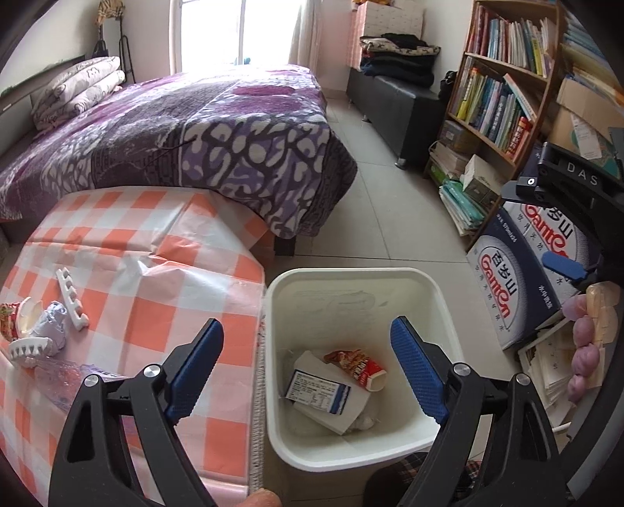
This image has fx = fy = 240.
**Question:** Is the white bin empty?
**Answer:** No, it isn't.

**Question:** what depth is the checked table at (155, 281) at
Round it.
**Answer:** 0.24 m from the camera.

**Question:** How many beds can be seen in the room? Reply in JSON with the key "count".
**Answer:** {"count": 1}

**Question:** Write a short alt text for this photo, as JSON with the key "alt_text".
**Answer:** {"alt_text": "A gripper held above a white bin beside a checked cover, in a bedroom with a bed and a bookcase"}

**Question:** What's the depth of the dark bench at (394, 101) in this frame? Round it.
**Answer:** Looks like 0.94 m.

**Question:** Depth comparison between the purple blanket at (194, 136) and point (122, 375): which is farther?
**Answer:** The purple blanket at (194, 136), by depth.

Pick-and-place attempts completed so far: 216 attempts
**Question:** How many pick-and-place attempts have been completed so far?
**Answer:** 216 attempts

